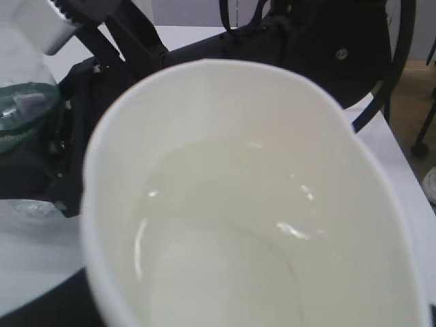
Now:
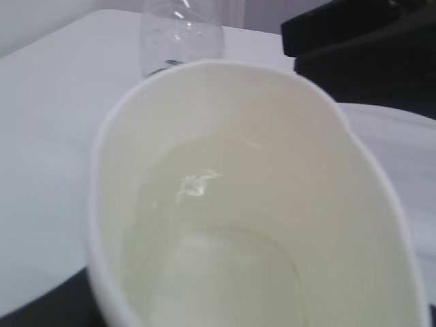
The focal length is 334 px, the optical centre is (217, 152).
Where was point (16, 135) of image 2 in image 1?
out of view
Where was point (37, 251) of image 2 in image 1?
out of view
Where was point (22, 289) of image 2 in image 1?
out of view
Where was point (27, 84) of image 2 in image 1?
out of view
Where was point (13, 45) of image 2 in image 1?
out of view
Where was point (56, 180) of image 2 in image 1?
out of view
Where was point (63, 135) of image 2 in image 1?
out of view
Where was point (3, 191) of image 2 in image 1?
out of view
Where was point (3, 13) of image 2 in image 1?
out of view
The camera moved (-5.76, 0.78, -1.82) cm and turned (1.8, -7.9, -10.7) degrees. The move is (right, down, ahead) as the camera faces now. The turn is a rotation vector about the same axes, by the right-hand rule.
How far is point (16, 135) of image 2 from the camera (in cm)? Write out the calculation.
Match in image 1: out of view, so can't triangulate
Depth by eye: about 31.0 cm
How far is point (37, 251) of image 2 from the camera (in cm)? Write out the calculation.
Match in image 1: out of view, so can't triangulate
Depth by eye: about 21.9 cm
